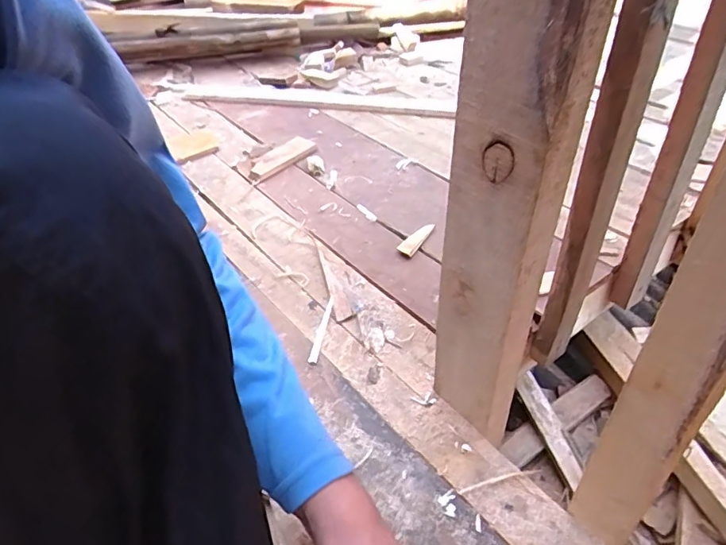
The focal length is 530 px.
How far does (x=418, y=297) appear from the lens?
2.660 feet

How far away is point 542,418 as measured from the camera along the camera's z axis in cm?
96.7

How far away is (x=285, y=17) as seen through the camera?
177.5 centimetres

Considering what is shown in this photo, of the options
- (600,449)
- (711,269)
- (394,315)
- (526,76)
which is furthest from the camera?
(394,315)

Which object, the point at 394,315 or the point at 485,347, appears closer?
the point at 485,347

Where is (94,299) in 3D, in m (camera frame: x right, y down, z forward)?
(-0.086, 0.009, 0.172)

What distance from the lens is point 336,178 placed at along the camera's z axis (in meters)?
1.097

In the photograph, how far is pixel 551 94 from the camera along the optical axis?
367 mm

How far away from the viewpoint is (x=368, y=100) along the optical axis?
1.479 m

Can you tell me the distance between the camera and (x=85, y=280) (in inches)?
6.66

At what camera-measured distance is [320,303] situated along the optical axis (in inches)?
31.97

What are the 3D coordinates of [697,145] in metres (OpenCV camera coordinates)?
(0.430, -0.163, 0.685)

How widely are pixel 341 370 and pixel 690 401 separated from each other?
0.425 meters

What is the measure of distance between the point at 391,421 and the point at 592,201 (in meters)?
0.343

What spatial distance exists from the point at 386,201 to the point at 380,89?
2.007ft

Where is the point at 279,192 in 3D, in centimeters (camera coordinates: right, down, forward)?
(-16.9, -16.1, 107.2)

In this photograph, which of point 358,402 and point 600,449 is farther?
point 358,402

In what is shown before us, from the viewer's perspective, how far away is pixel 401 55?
178.2 cm

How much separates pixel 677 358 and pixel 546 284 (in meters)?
0.506

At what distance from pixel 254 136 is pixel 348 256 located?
21.10 inches

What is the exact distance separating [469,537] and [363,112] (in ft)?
3.570

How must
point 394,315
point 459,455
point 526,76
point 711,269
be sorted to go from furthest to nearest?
point 394,315, point 459,455, point 526,76, point 711,269

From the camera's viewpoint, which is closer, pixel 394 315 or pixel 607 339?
pixel 394 315
